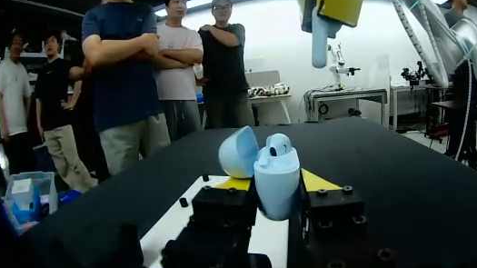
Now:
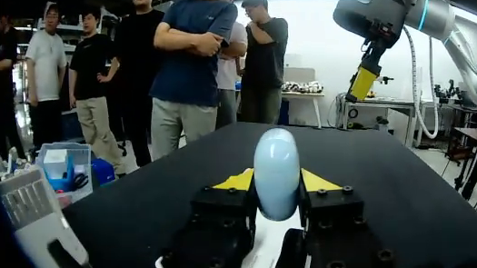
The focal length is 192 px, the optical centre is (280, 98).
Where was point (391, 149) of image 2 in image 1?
[369, 133]
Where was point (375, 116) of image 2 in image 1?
[347, 109]
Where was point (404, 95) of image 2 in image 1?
[373, 84]
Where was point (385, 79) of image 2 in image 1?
[351, 70]
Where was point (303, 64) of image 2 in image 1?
[266, 68]
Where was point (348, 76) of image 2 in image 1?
[312, 73]
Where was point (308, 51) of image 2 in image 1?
[269, 54]
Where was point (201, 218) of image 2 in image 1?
on the gripper
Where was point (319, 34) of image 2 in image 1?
[279, 35]
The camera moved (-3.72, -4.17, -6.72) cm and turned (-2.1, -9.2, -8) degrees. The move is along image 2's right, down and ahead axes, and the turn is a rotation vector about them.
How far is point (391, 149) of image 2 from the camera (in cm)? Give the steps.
In image 1: (369, 133)
Lens distortion: too large to triangulate
Depth by eye ≈ 52.9 cm
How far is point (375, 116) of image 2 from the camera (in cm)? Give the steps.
In image 1: (347, 109)
Lens distortion: too large to triangulate
Depth by eye ≈ 286.7 cm
